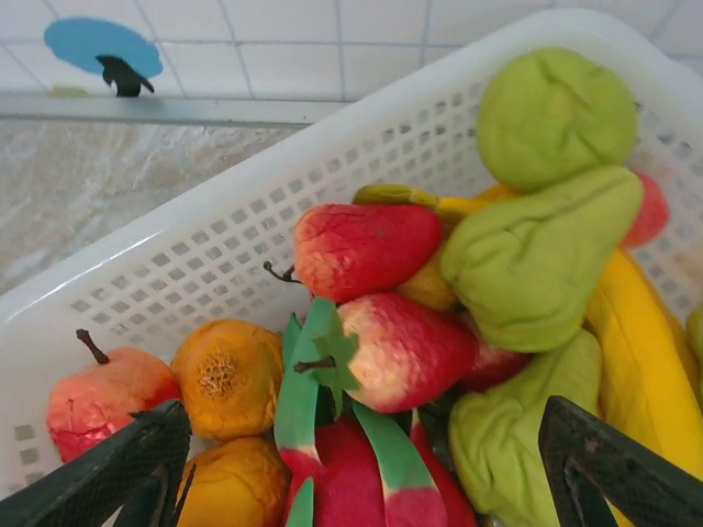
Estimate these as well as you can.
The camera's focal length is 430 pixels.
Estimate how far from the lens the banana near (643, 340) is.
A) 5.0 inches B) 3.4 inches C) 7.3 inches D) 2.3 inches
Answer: C
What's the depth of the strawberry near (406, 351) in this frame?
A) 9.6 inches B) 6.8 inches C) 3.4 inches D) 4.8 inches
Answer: B
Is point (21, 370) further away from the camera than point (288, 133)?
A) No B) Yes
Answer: A
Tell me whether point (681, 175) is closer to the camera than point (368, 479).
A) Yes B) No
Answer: B
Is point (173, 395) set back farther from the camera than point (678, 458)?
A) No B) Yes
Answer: B
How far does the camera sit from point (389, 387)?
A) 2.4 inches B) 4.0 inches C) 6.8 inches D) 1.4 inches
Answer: C
